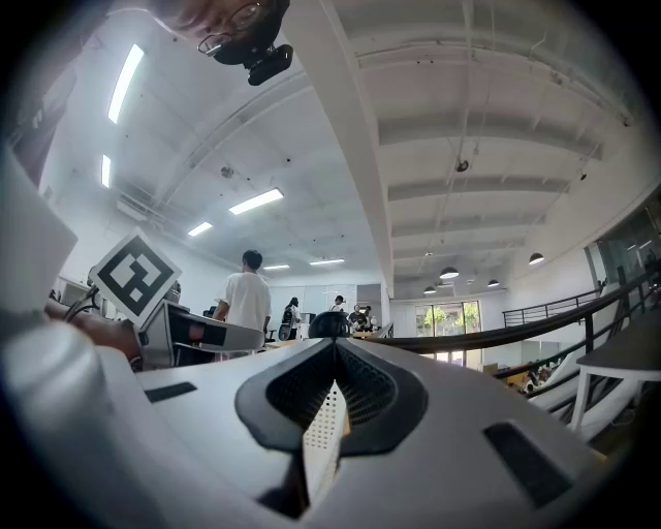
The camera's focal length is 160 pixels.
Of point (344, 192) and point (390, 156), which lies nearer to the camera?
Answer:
Point (390, 156) is closer to the camera.
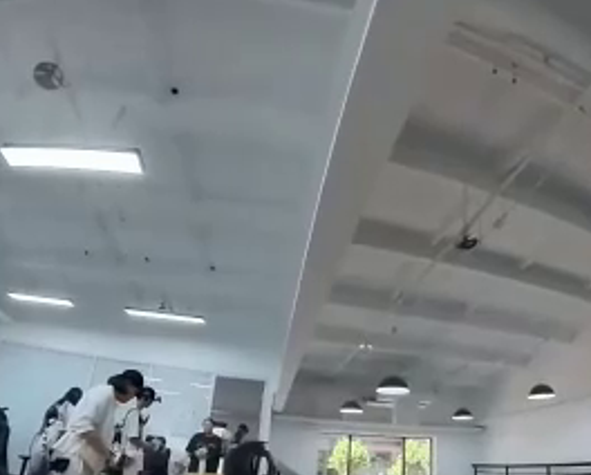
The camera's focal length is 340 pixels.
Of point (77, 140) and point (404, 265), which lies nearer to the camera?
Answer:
Point (77, 140) is closer to the camera.
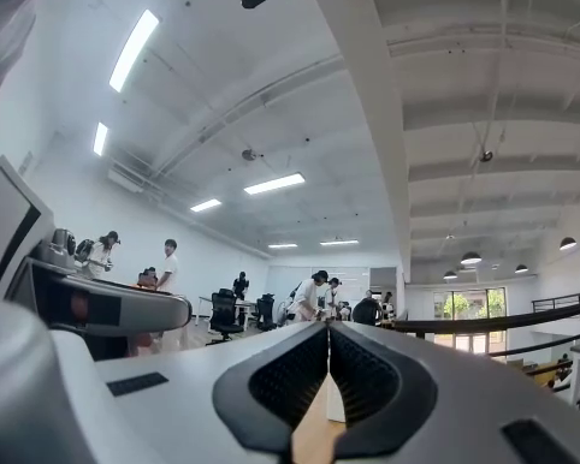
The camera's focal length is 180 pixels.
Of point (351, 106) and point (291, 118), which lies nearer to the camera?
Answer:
Point (351, 106) is closer to the camera.
